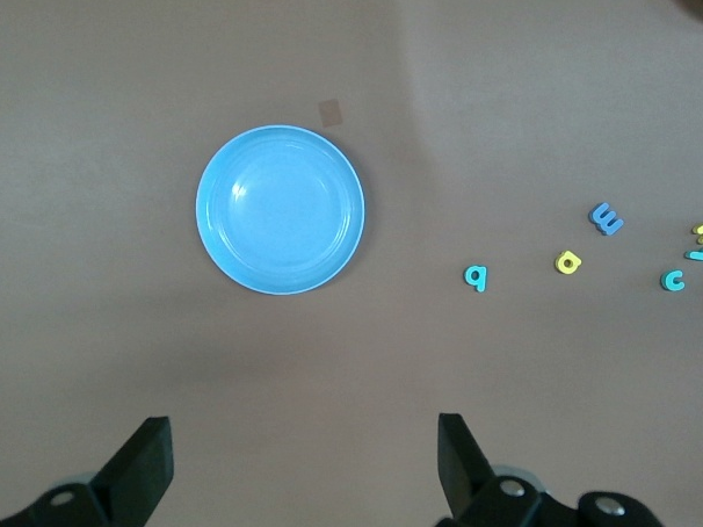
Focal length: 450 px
How far the fingers are from the blue plate @ x=278, y=204, in cm? Tell me briefly. Answer: Distance from the claw tips to the blue plate @ x=278, y=204 is estimated at 40.2 centimetres.
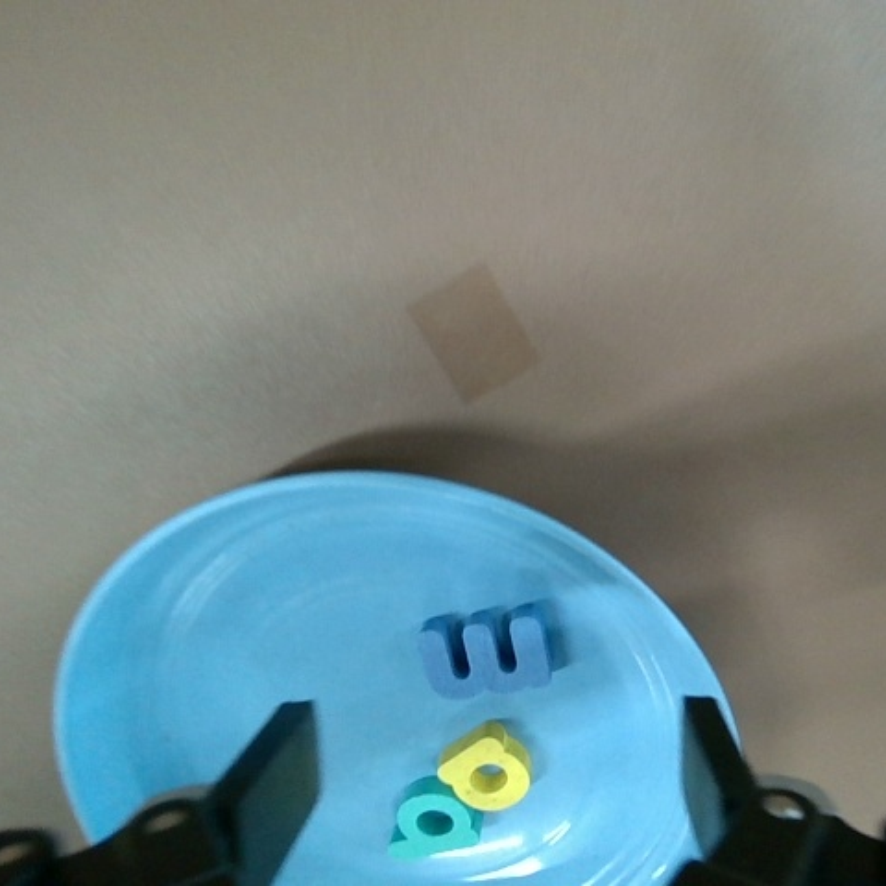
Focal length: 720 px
How far the fingers are from the blue plate @ x=288, y=589, in cm? Tell me briefly. Answer: Distance from the claw tips to the blue plate @ x=288, y=589 is estimated at 7.9 centimetres.
